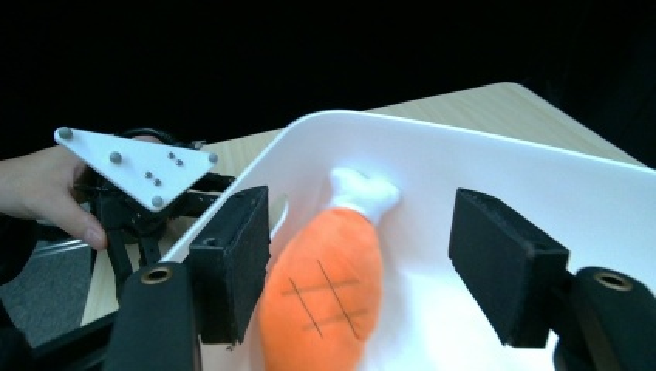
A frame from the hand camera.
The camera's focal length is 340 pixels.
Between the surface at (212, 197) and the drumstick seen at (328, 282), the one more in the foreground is the drumstick seen at (328, 282).
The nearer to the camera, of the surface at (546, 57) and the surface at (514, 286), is the surface at (514, 286).
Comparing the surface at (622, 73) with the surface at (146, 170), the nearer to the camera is the surface at (146, 170).
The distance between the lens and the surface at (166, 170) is 9 in.
